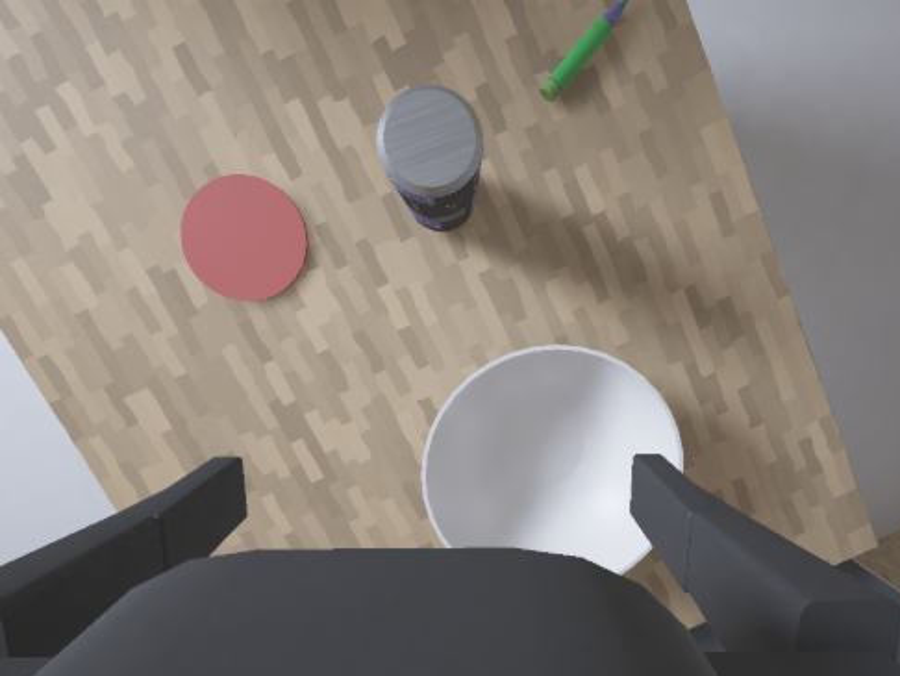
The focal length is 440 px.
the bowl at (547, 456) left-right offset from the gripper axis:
right by 2.9 inches
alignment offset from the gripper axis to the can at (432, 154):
left by 0.4 inches / up by 4.7 inches
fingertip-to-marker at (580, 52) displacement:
right by 3.5 inches / up by 8.9 inches / forward by 9.2 inches
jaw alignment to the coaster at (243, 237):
left by 6.7 inches / up by 3.7 inches
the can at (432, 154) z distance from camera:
8.4 inches
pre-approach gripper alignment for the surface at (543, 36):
right by 2.5 inches / up by 9.6 inches
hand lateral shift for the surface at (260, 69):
left by 5.9 inches
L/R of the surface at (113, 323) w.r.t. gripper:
left
